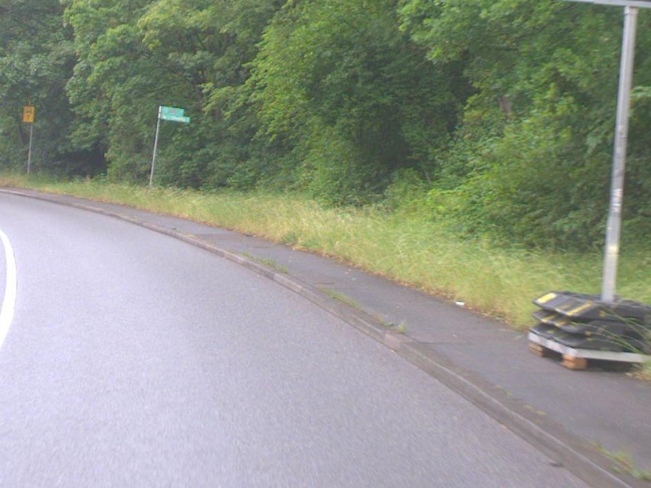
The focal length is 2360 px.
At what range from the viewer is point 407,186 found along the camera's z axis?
161 feet

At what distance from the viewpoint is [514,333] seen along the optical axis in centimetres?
1997

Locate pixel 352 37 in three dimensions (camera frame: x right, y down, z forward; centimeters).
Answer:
(54, -408, 4689)

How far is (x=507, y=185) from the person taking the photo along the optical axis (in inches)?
1535

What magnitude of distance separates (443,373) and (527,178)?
17.6m

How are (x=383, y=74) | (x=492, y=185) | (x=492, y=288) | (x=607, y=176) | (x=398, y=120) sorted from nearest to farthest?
(x=492, y=288), (x=607, y=176), (x=492, y=185), (x=383, y=74), (x=398, y=120)

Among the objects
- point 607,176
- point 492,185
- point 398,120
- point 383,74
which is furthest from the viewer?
point 398,120

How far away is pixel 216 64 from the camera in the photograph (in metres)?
72.1

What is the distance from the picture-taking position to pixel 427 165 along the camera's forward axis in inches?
1923

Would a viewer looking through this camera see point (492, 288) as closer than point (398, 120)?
Yes

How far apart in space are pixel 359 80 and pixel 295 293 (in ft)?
63.6

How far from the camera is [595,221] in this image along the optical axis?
31.5m

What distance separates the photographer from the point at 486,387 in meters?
15.3

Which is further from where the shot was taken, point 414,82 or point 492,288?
point 414,82

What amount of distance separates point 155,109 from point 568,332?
56.4 meters

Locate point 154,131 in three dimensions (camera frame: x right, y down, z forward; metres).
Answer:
(-5.57, -3.62, 76.86)

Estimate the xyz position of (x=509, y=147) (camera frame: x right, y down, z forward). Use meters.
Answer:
(2.99, -1.55, 38.47)

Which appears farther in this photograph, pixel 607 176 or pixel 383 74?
pixel 383 74

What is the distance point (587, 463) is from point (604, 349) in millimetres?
5347

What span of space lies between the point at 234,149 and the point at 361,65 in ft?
75.4

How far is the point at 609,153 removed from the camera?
102 ft

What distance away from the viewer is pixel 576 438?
41.6 ft

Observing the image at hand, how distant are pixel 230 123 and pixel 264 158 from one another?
2.81 m
